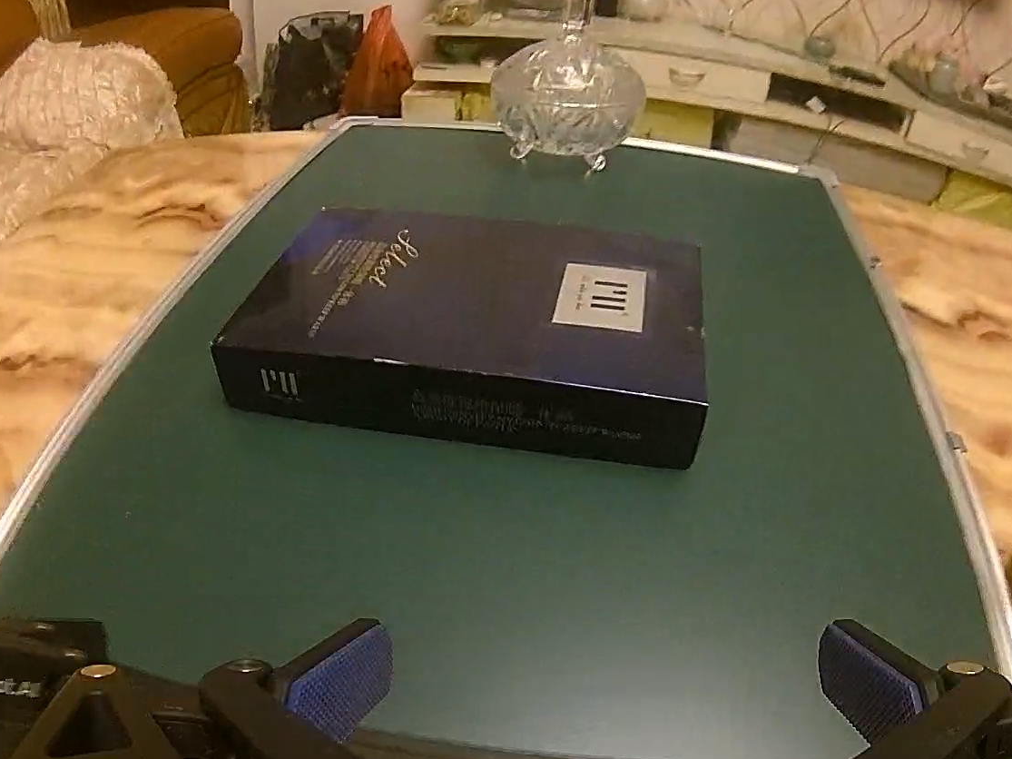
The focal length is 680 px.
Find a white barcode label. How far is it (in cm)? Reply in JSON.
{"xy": [599, 296], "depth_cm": 38.0}
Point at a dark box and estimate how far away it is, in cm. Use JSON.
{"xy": [467, 329], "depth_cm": 34.7}
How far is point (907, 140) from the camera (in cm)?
169.3
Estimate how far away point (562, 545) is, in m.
0.320
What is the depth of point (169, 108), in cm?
103.0
